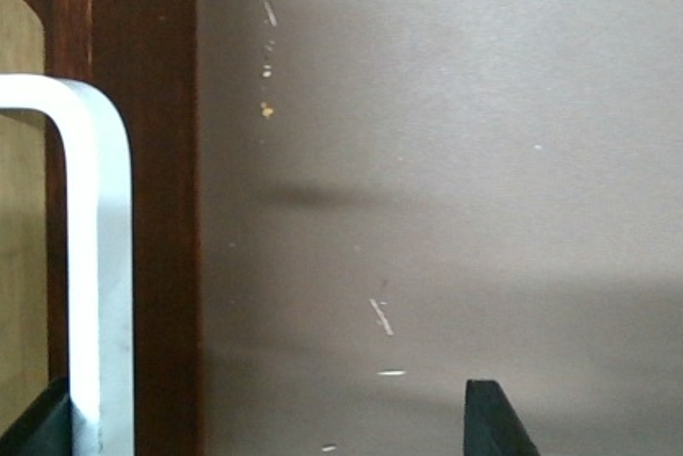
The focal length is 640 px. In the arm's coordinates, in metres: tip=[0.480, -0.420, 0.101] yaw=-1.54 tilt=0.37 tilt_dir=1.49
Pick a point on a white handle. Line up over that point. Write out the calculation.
White handle: at (84, 115)
Spot straight below the gripper: (390, 287)
Error right in the image ≈ -0.026 m
Error up in the image ≈ 0.073 m
Image right, in the arm's axes = (cos(yaw), sin(yaw)) = (cos(-1.54), sin(-1.54)) = (0.031, -1.000)
Image up, in the arm's axes = (-sin(yaw), cos(yaw)) = (1.000, 0.031)
Move = error right · image right + error up · image up = -0.026 · (0.031, -1.000) + 0.073 · (1.000, 0.031) = (0.072, 0.028) m
Goal = tip + move = (0.480, -0.420) + (0.072, 0.028) = (0.552, -0.392) m
Distance to move = √(0.072² + 0.028²) = 0.077 m
Lined up before moving (within 0.02 m)? 0.077 ≥ 0.02, so no
